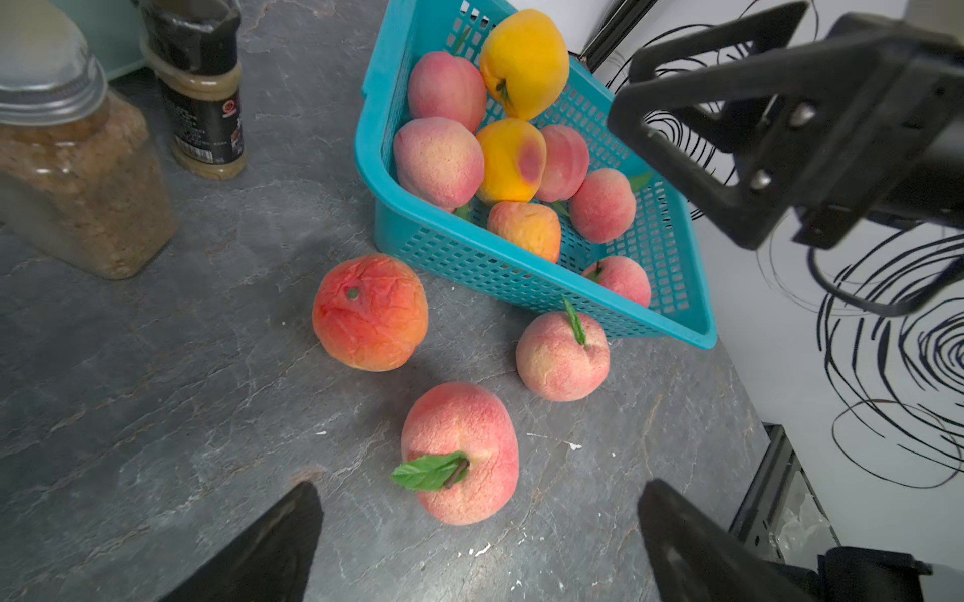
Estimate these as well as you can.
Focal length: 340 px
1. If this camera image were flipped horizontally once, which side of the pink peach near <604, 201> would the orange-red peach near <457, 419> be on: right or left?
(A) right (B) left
A
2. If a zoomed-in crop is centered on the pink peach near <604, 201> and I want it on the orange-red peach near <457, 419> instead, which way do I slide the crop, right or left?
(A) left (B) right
A
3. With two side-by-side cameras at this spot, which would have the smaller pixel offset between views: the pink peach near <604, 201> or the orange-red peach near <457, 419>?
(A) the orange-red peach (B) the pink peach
B
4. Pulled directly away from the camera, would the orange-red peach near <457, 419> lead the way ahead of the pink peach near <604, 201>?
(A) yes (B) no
B
